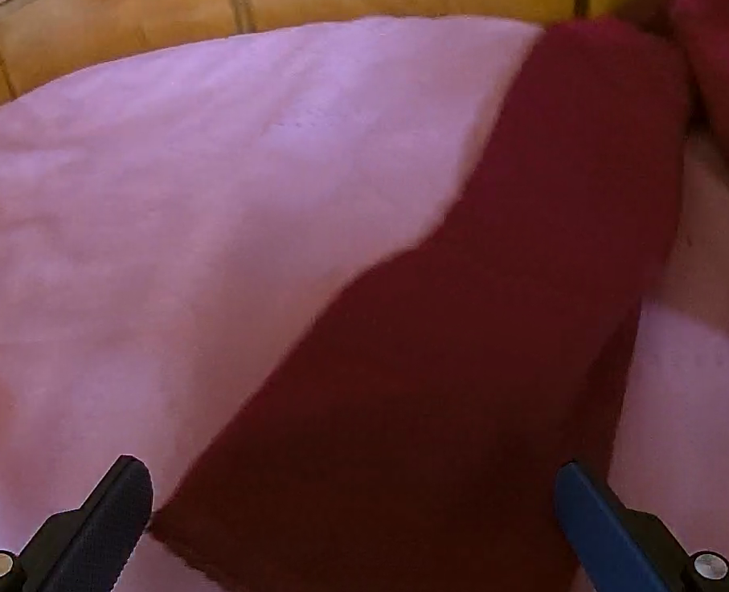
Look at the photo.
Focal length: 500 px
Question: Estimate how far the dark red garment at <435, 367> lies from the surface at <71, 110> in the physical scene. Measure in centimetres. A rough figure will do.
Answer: It's about 45 centimetres.

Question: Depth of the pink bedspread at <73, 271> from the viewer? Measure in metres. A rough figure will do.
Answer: Estimated at 0.22 metres.

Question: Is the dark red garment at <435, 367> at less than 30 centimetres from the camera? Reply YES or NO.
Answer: YES

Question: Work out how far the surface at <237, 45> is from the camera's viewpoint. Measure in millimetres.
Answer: 446 millimetres from the camera.

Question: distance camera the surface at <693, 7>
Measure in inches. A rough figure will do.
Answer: The camera is 12 inches from the surface at <693, 7>.

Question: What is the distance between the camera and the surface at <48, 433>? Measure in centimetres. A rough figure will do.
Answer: About 15 centimetres from the camera.

